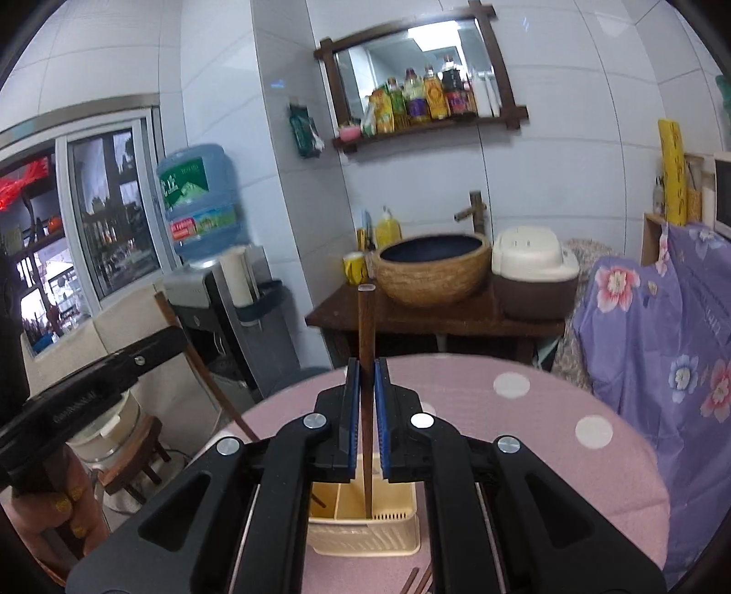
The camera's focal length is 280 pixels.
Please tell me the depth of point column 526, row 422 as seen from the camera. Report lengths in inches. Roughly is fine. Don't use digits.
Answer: fourteen inches
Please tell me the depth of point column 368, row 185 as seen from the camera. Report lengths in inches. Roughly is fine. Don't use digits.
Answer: forty-four inches
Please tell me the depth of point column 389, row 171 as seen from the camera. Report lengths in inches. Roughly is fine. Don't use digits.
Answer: forty-one inches
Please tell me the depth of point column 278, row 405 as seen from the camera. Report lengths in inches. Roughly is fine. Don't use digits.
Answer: twenty-one inches
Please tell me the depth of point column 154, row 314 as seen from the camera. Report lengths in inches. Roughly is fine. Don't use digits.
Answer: thirty-three inches
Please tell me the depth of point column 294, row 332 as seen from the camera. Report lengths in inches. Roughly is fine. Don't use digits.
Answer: forty-two inches
